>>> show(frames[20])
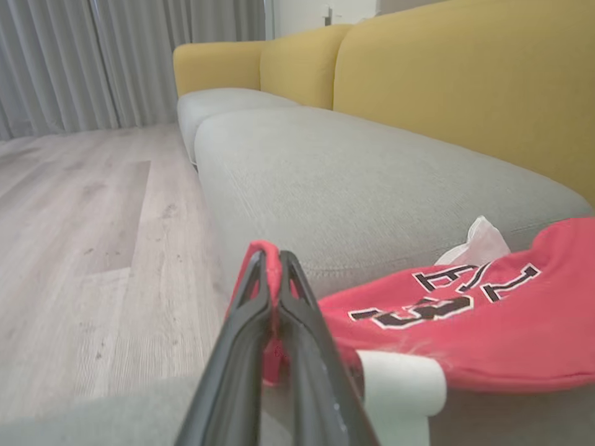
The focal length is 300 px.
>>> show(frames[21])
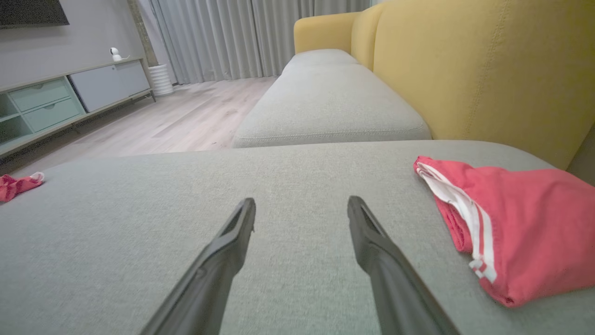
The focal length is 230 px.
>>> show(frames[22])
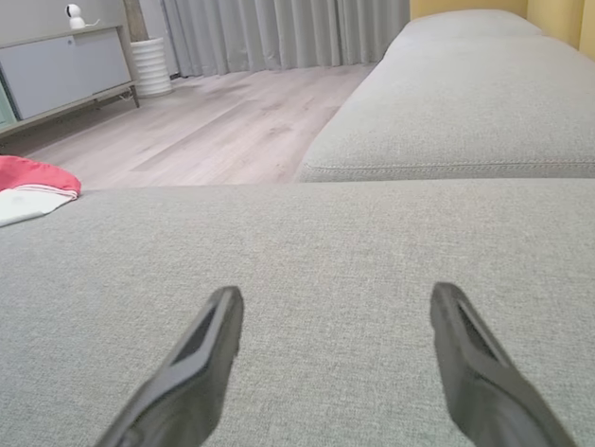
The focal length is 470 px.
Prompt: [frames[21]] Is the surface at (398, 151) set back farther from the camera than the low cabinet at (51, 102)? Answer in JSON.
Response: {"result": false}

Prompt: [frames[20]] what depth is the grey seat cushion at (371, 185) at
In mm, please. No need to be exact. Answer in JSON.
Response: {"result_mm": 461}

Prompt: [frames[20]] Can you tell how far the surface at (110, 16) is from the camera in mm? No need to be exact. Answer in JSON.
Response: {"result_mm": 2562}

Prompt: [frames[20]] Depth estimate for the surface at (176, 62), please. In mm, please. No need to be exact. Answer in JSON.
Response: {"result_mm": 2209}

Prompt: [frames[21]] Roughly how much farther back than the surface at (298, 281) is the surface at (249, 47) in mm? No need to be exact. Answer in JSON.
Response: {"result_mm": 3154}

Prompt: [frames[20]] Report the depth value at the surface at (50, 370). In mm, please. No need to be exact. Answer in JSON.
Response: {"result_mm": 557}

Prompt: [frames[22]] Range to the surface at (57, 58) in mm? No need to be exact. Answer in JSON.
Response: {"result_mm": 2541}

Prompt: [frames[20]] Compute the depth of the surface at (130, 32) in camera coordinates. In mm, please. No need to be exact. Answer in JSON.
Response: {"result_mm": 2668}

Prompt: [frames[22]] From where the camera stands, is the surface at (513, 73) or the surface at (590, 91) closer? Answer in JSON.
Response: {"result": "surface at (590, 91)"}

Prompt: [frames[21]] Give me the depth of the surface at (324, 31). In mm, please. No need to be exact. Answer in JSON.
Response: {"result_mm": 2397}

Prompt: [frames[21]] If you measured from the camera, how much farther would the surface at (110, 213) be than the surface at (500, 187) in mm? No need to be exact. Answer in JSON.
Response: {"result_mm": 75}

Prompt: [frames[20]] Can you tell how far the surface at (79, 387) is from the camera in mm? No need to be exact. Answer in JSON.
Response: {"result_mm": 527}

